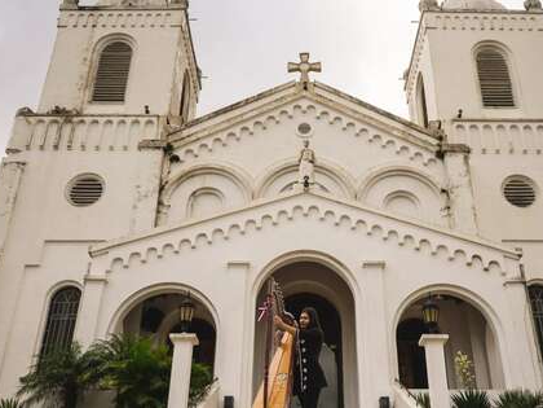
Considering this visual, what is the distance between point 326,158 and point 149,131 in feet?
20.4

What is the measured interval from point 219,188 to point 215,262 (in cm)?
597

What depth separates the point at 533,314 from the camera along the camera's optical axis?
17.9 m

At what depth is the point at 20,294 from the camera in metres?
18.6

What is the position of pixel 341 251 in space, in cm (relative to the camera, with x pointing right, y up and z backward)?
(171, -116, -1497)

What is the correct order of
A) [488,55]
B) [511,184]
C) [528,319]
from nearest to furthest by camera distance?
[528,319] → [511,184] → [488,55]

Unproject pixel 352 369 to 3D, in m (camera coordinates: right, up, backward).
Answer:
(2.12, -4.35, -16.20)

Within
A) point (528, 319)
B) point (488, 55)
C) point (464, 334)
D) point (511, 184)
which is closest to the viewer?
point (528, 319)

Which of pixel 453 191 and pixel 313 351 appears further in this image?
pixel 453 191

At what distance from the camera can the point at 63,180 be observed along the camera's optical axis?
2076 cm

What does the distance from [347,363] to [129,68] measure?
14.1m

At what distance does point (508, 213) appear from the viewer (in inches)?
771

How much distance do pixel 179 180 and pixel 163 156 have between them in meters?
1.01

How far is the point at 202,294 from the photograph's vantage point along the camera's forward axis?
14.6 m

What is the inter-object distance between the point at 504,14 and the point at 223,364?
61.6 ft

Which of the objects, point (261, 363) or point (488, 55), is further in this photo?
point (488, 55)

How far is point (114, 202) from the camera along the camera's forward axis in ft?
66.1

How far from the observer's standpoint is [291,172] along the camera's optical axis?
20655mm

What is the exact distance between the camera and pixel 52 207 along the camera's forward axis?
2019cm

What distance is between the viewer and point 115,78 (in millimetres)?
23757

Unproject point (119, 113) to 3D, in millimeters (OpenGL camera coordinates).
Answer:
(-5387, 3218, -22444)

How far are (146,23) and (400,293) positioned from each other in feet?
52.4

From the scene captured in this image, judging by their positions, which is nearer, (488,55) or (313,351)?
(313,351)
